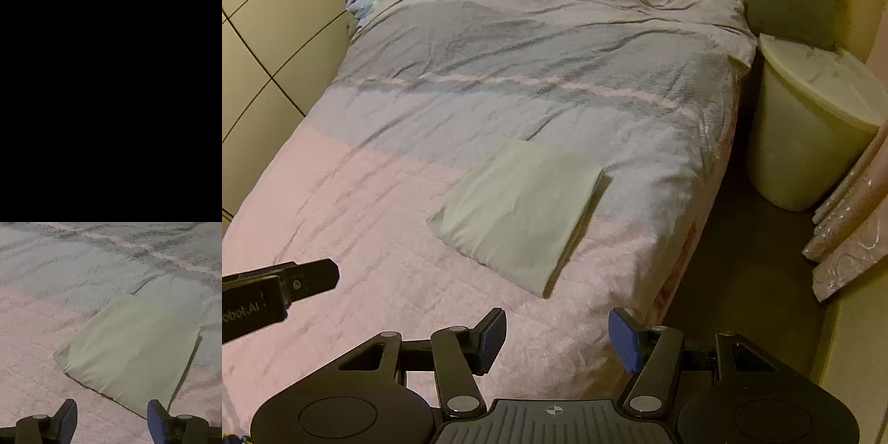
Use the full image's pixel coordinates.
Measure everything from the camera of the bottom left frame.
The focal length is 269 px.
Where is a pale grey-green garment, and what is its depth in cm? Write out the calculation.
Location: (132, 349)
Opposite edges: (85, 323), (184, 376)
Apparent size = sqrt((184 - 85)^2 + (376 - 323)^2) = 112 px
True size ≈ 21.1 cm
Distance = focal length * true size / apparent size = 269 * 21.1 / 112 = 50.7 cm
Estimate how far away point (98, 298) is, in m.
0.574
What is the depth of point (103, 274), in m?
0.611
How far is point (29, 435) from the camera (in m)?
0.087
